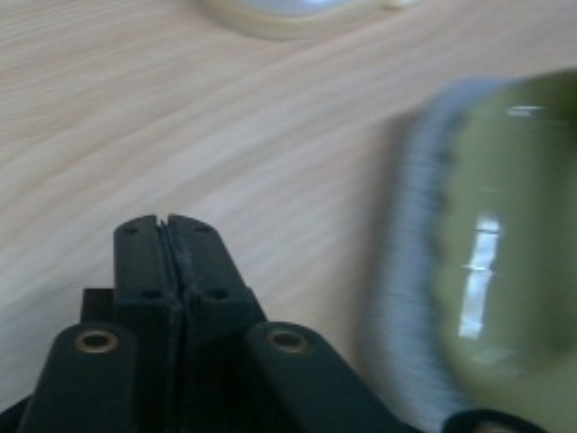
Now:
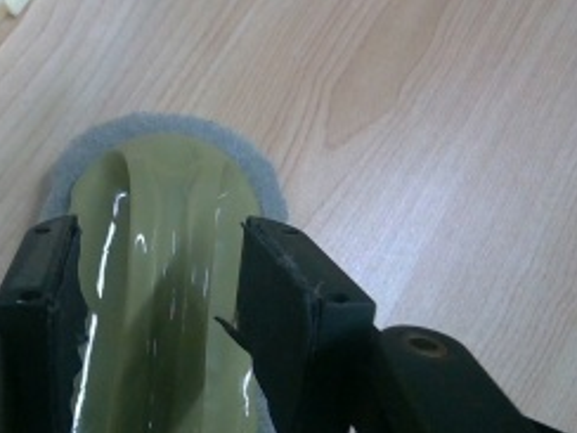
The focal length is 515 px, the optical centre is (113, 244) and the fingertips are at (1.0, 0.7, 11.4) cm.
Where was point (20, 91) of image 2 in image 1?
[385, 56]
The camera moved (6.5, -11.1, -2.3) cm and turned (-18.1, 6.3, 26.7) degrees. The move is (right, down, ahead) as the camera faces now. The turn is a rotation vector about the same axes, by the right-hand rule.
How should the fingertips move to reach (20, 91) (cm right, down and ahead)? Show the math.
Match in image 1: (385, 56)
Lens distortion: small
With the camera's turn undone = (385, 56) rotated by (18.1, -6.3, -26.7) degrees = (198, -259)
Shift in y = -259 - 91 = -350 px
Pixels from centre = -259 - 244 = -503 px
Depth = (focal length * move down - pixels from centre * move ahead) / shift = (515 * (-11.1) - (-503) * (-2.3)) / (-350) = (-5716.5 - 1156.9) / (-350) = -6873.4 / (-350) = 19.6 cm
Right of the camera = (x - centre x) * depth / focal length = (20 - 113) * 19.6 / 515 = -3.5 cm
Down from the camera = (y - centre y) * depth / focal length = (91 - 244) * 19.6 / 515 = -5.8 cm
From the fingertips = (right, down, depth) - fingertips = (-3.5, -5.8, 19.6) - (1.0, 0.7, 11.4) = (-4.5, -6.5, 8.2) cm
Is that point where the fingertips would close? no
